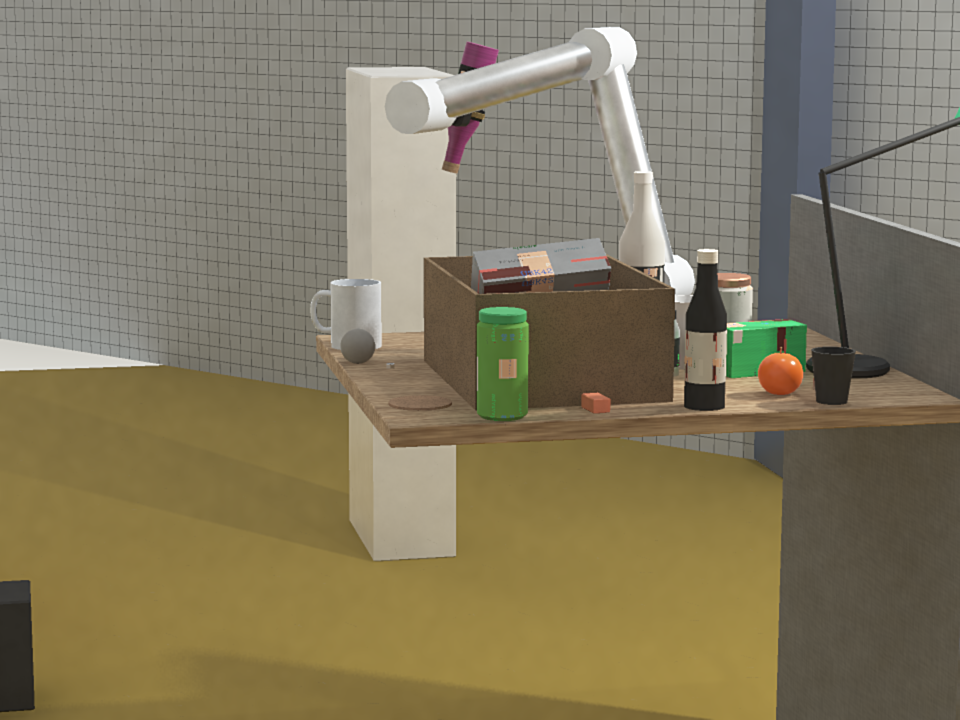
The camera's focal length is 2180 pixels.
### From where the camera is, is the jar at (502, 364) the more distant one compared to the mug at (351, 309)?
No.

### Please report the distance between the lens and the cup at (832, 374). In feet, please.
10.5

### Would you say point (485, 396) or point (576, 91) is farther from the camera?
point (576, 91)

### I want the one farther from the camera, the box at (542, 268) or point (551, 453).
point (551, 453)

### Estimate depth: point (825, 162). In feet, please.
19.3

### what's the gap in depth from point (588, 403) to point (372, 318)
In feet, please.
1.6

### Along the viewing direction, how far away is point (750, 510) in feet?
18.9

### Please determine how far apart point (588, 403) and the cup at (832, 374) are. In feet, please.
1.2

